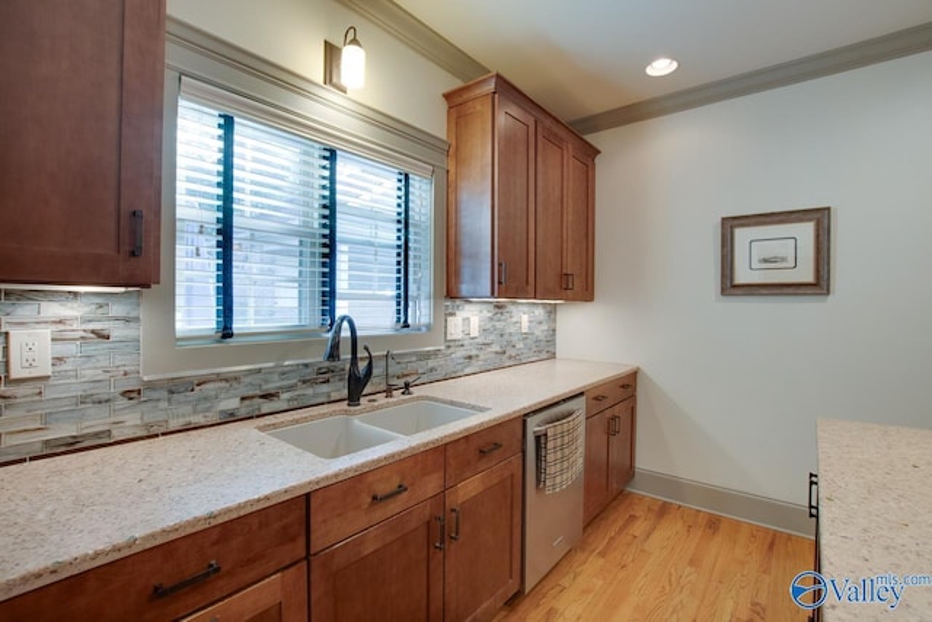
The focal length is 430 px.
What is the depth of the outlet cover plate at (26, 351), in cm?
114.8
